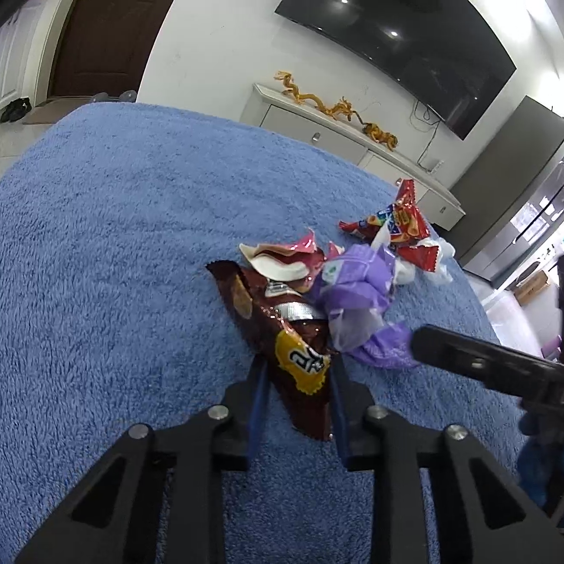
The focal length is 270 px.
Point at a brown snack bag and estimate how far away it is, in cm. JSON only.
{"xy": [283, 328], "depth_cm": 11.0}
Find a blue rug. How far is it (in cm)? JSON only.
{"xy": [93, 324], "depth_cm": 9.7}
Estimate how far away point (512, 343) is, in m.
1.780
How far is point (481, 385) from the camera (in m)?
0.212
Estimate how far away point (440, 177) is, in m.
1.853
